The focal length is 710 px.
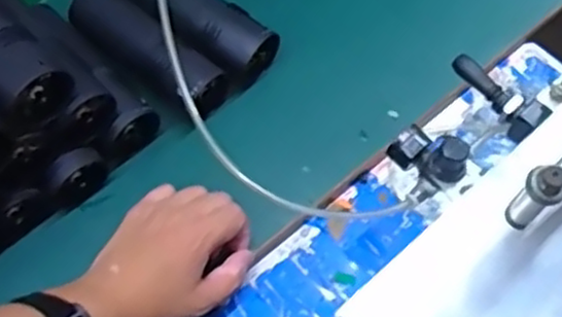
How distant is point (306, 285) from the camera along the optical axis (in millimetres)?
608

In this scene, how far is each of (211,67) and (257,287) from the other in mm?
203

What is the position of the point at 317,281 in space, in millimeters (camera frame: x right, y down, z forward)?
(30, 104, 611)

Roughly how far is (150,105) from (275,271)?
0.588ft

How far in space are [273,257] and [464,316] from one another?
20.8 centimetres

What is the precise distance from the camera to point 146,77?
2.034 feet

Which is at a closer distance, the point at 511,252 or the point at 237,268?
the point at 511,252

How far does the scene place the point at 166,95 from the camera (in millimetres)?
623

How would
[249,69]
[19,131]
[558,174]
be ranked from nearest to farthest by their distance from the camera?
[558,174], [19,131], [249,69]

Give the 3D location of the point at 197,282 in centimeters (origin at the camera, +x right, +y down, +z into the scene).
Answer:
(-6.5, 9.4, 54.3)

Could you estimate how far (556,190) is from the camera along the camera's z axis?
1.354ft

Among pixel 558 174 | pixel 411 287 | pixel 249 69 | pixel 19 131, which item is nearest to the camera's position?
pixel 558 174

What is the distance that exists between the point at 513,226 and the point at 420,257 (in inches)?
2.49

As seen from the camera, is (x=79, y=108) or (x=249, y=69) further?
(x=249, y=69)

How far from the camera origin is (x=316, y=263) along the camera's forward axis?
61.8cm

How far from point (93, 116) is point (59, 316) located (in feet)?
0.545

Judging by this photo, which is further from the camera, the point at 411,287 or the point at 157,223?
the point at 157,223

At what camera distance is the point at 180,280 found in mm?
537

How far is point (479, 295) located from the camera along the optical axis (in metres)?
0.449

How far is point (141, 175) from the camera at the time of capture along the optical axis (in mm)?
623

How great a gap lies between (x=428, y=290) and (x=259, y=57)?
0.293m

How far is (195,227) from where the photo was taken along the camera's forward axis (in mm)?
547

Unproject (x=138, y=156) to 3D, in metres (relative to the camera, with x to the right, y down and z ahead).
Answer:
(-0.128, -0.001, 0.629)
